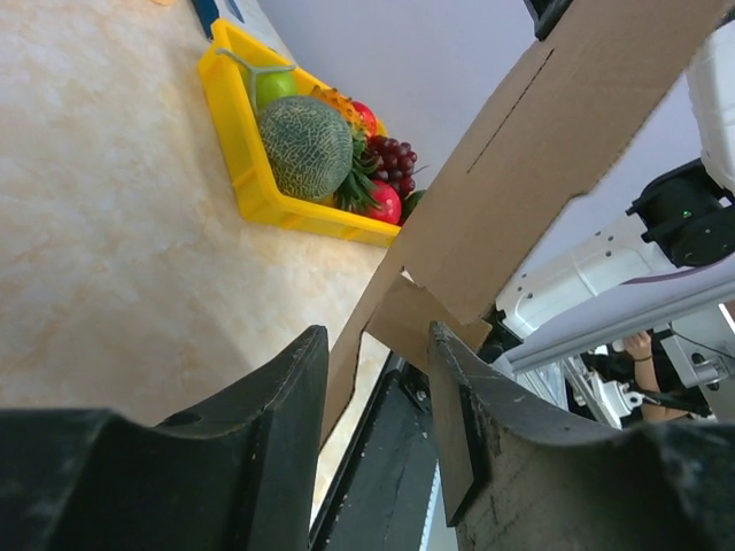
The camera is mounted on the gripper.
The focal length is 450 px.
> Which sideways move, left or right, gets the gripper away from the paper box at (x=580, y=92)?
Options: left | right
left
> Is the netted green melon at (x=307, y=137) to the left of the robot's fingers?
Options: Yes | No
Yes
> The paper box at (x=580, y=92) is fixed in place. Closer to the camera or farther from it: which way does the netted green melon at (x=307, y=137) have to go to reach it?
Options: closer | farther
closer
